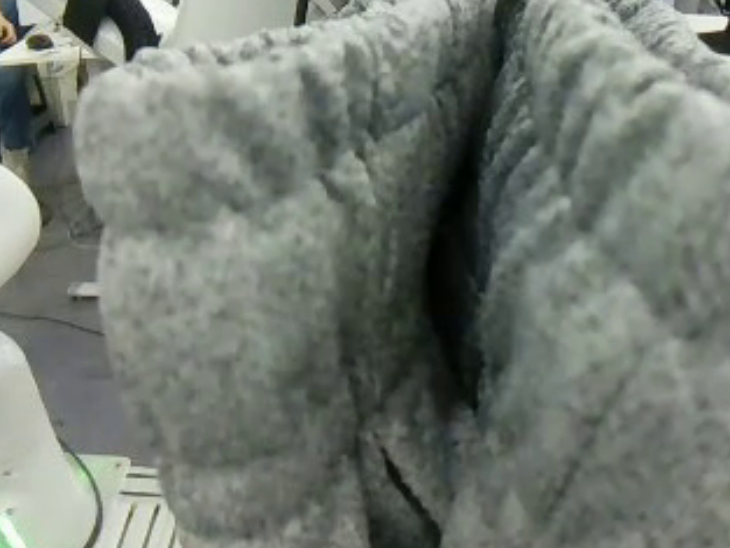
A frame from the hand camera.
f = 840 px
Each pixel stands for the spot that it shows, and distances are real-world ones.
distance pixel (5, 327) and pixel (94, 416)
roughly 61 centimeters
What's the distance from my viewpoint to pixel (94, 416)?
Around 217 centimeters.
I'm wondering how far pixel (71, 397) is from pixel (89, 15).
About 186 centimeters, straight-line.
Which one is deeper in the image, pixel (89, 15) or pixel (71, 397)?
Pixel (71, 397), by depth.
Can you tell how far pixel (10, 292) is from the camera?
276 centimeters.
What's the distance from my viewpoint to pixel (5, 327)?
About 256 centimeters.
